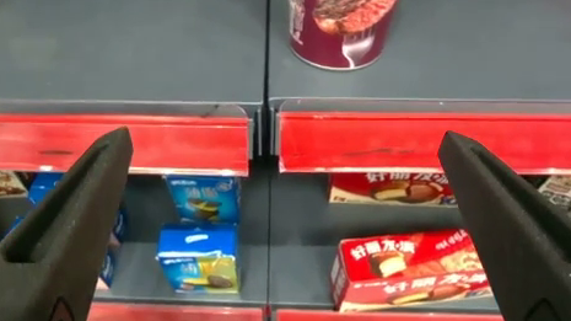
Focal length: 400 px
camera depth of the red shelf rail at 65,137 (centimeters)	25.1
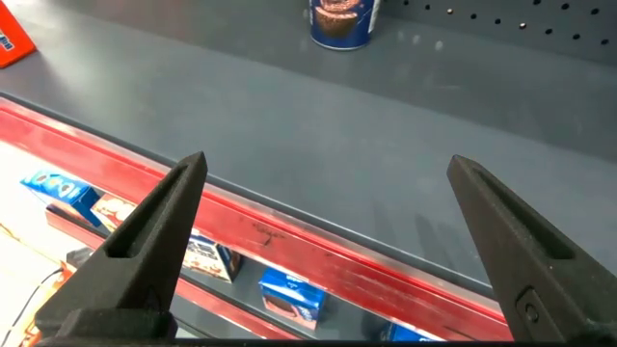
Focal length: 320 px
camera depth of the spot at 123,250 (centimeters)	8.0
